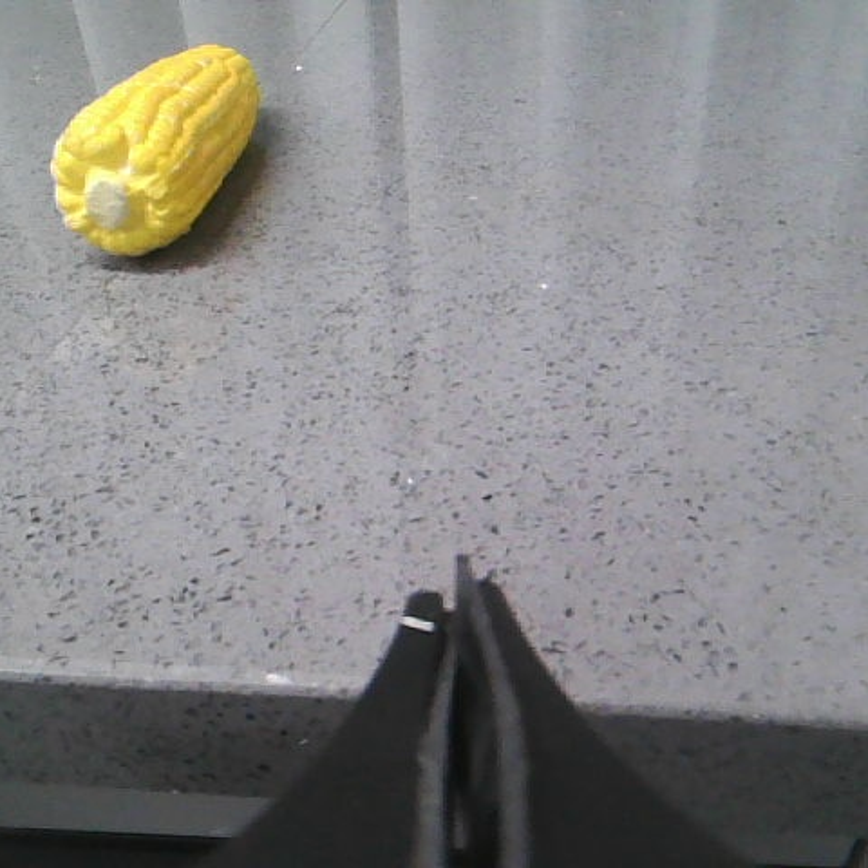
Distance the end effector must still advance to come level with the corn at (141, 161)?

Close to 20.3 centimetres.

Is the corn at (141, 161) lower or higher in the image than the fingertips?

The corn at (141, 161) is higher in the image.

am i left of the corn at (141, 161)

no

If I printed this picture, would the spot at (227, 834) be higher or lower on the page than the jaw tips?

The spot at (227, 834) is lower in the picture.

